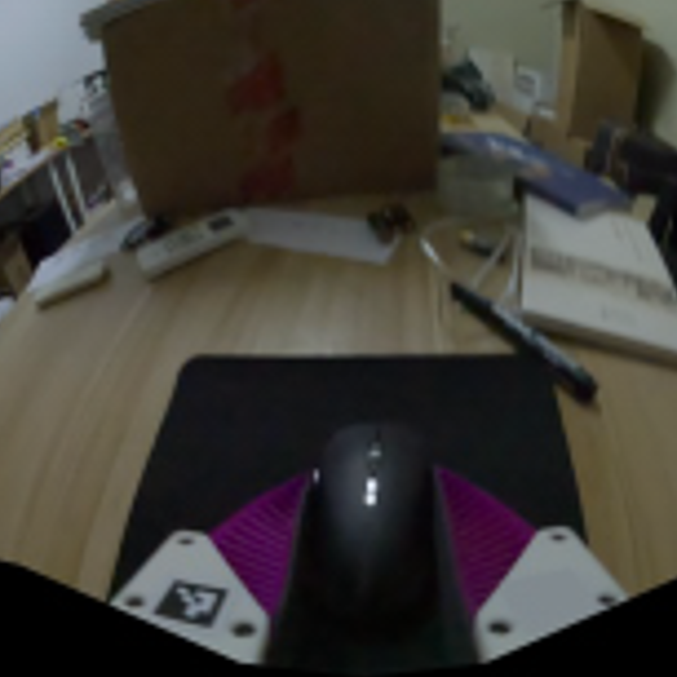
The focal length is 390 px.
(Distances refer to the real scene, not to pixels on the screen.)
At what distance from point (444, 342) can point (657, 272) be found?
0.839 feet

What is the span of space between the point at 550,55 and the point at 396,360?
11.740 feet

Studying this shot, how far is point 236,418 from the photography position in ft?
0.773

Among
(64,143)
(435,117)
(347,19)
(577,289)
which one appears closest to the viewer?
(577,289)

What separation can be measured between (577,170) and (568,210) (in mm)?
181

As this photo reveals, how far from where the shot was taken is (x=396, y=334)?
0.946ft

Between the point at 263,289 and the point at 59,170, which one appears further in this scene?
the point at 59,170

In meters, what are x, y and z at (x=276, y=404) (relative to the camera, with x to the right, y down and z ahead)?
(-0.039, 0.042, 0.241)

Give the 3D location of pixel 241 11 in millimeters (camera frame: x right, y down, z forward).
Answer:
(-114, -352, 293)

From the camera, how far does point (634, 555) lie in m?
0.141

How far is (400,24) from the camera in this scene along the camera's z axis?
1.024ft

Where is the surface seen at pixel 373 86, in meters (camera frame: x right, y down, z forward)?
(0.036, -0.284, 0.369)

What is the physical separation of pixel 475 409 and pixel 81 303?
411 millimetres

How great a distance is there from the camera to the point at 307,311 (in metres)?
0.315

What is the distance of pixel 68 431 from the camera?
243 mm

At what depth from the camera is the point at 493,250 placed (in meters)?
0.348

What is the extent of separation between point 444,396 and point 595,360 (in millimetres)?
131

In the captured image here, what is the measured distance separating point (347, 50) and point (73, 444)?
1.500 ft

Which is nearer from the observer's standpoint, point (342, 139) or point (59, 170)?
point (342, 139)

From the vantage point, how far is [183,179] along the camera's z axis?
44.6cm

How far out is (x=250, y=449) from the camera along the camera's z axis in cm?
21.9

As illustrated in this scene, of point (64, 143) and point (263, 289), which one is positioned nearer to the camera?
point (263, 289)

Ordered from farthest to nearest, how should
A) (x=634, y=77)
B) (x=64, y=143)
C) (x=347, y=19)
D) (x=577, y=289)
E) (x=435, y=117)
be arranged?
(x=64, y=143), (x=634, y=77), (x=435, y=117), (x=347, y=19), (x=577, y=289)
